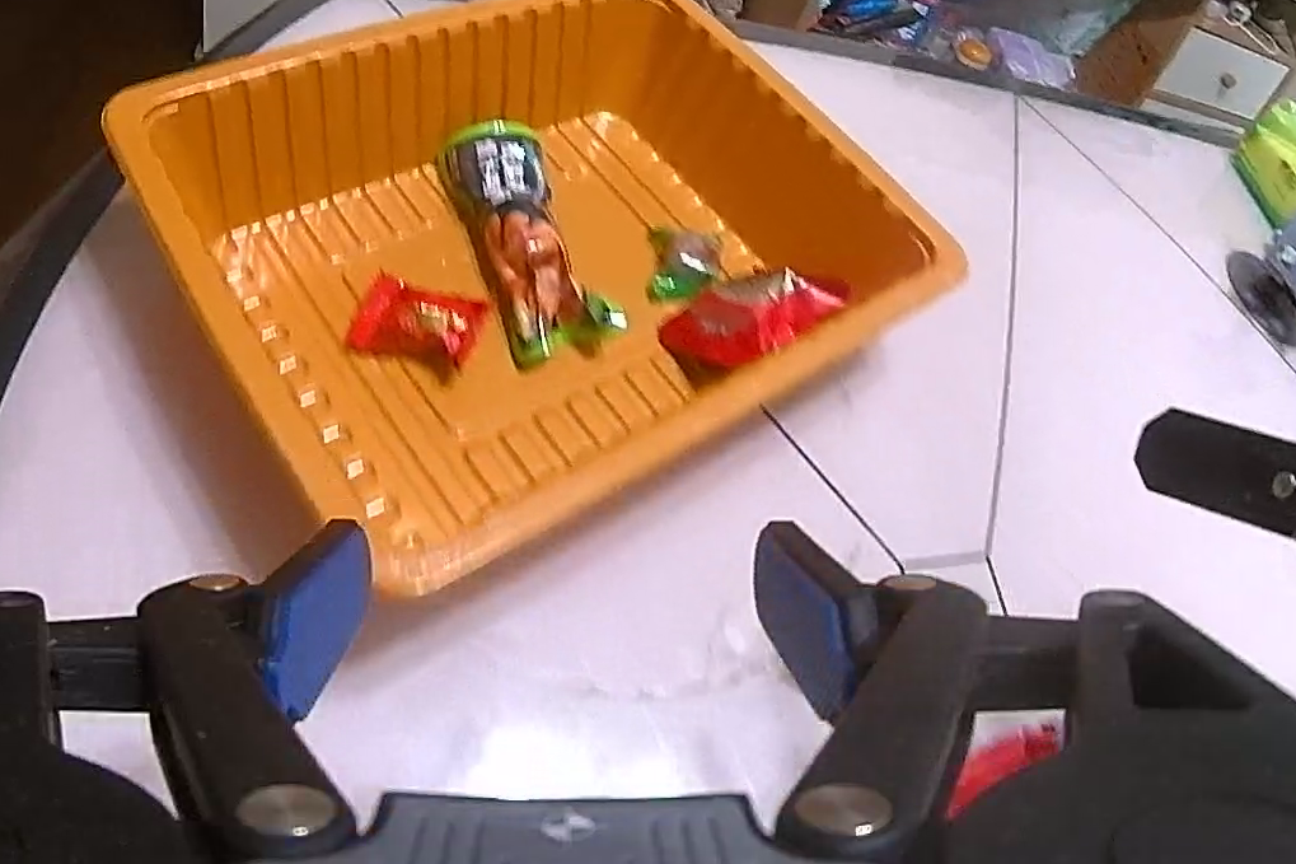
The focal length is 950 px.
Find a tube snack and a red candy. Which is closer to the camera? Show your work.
Tube snack: at (495, 171), depth ≈ 39.4 cm
Red candy: at (402, 321), depth ≈ 34.1 cm
Comparison: 34.1 < 39.4
Closer to the camera: red candy
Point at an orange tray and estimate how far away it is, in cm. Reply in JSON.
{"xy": [282, 177], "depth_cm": 36.9}
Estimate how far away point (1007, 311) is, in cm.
45.6
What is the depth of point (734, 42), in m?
0.422
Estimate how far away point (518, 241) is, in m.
0.364
